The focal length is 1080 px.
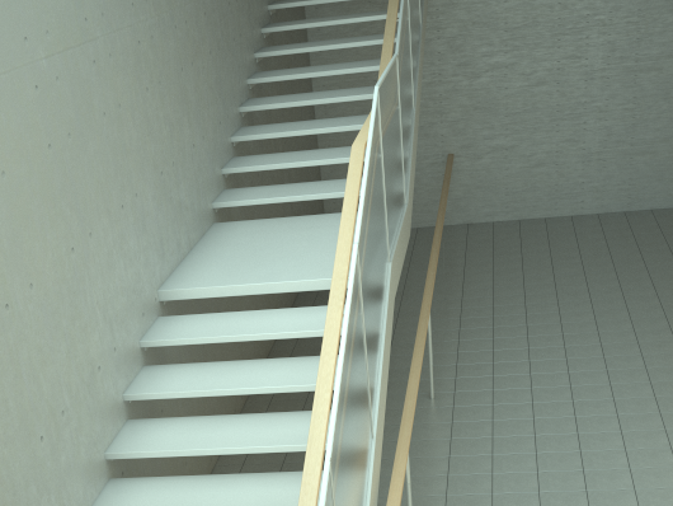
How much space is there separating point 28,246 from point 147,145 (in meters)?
2.23

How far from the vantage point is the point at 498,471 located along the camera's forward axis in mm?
7899

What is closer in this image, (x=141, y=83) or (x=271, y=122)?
(x=141, y=83)

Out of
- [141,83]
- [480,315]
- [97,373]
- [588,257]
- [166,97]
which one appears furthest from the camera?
[588,257]

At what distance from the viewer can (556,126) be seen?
14.5m

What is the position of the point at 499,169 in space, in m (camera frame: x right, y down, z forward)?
(2.03, -0.95, 14.70)

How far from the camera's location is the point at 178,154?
328 inches

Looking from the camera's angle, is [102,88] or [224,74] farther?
[224,74]

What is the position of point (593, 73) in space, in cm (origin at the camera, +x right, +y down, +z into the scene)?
(302, -196, 1430)

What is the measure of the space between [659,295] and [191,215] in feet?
17.0

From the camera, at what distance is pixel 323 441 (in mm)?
4843

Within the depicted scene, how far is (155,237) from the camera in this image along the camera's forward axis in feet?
24.8

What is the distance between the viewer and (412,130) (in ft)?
31.7

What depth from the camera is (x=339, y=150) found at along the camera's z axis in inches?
385

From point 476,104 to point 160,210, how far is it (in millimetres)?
7507

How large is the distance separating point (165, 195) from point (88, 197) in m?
1.52

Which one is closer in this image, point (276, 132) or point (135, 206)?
point (135, 206)

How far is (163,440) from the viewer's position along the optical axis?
6221mm

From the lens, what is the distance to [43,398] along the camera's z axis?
5408 millimetres

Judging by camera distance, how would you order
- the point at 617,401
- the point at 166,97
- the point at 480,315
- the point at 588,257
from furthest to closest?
1. the point at 588,257
2. the point at 480,315
3. the point at 617,401
4. the point at 166,97

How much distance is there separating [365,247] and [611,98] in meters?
9.06

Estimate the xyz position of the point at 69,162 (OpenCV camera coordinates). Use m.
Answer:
(-1.42, -0.45, 6.18)

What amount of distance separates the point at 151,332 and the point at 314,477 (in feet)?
8.98
